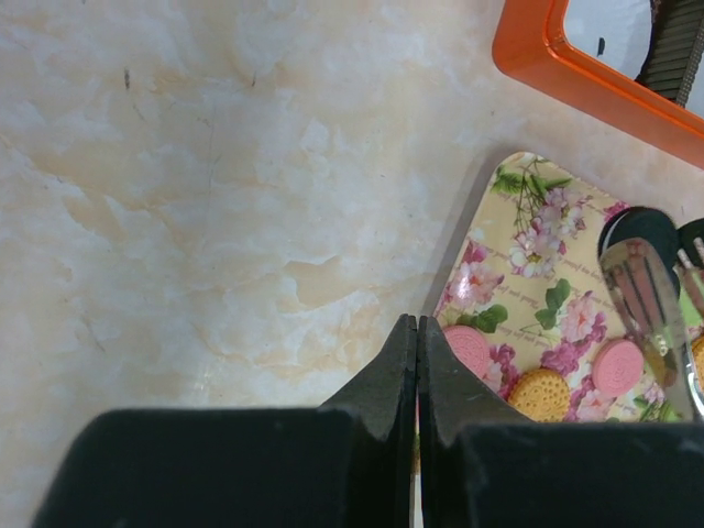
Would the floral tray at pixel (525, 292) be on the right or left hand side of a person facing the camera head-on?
left
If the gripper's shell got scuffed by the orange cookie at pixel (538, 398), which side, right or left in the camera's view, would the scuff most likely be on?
right
